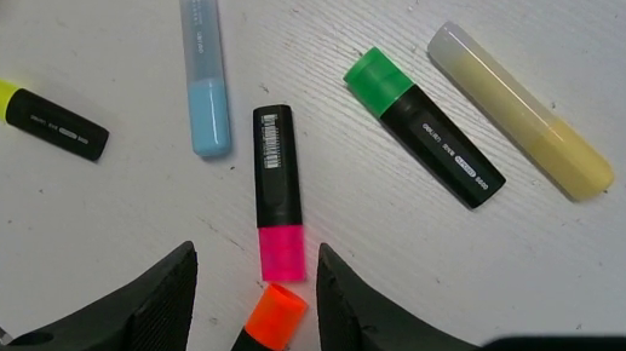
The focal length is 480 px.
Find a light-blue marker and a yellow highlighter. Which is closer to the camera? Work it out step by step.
Light-blue marker: at (211, 139), depth ≈ 29.0 cm
Yellow highlighter: at (556, 148), depth ≈ 24.2 cm
Comparison: 24.2 < 29.0
Answer: yellow highlighter
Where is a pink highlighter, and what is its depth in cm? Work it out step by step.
Pixel: (279, 200)
Edges: (271, 105), (284, 281)
Size in the image = sqrt((284 - 271)^2 + (281 - 105)^2) = 176 px
Physical size ≈ 10.5 cm
Depth = focal length * physical size / size in the image = 480 * 10.5 / 176 = 28.6 cm
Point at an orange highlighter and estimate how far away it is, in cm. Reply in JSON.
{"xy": [268, 332], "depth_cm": 27.8}
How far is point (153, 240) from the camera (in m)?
0.316
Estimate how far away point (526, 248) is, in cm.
25.9
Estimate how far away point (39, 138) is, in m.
0.340
